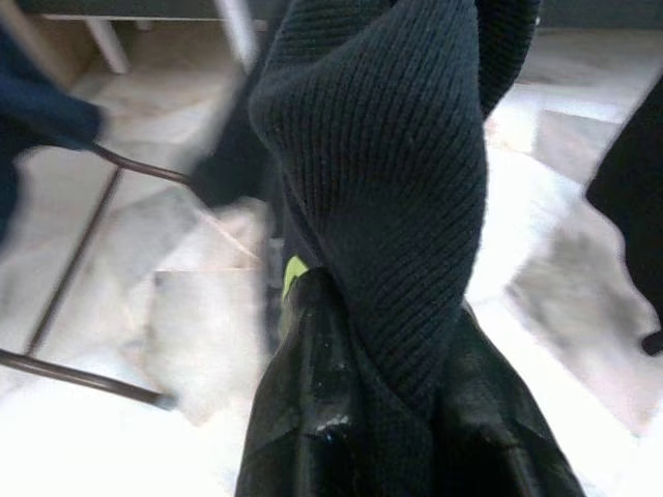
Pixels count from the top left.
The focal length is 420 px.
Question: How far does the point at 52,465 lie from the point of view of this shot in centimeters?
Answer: That's 66.5 cm.

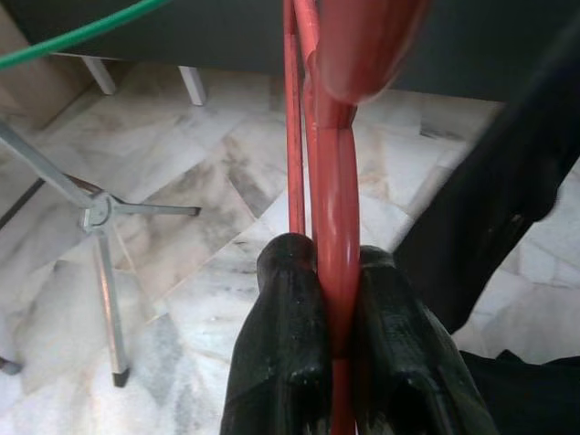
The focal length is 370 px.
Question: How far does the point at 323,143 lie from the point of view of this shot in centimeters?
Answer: That's 7.2 cm.

